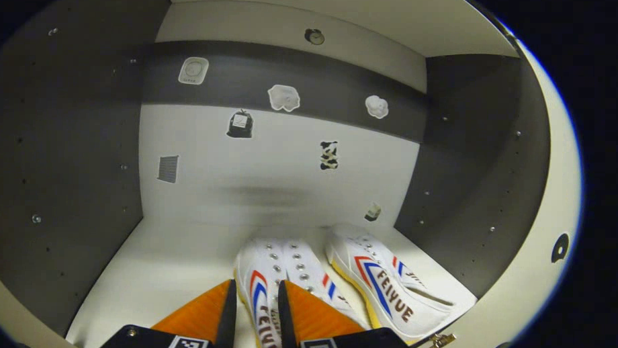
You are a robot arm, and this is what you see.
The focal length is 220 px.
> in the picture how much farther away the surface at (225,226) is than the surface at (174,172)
5.6 cm
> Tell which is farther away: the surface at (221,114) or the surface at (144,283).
The surface at (221,114)
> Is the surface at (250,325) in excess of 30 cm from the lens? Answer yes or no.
No
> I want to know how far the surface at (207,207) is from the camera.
29.7 cm
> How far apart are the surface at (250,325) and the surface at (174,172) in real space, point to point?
24.6 cm
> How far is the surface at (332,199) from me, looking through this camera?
37.6 cm
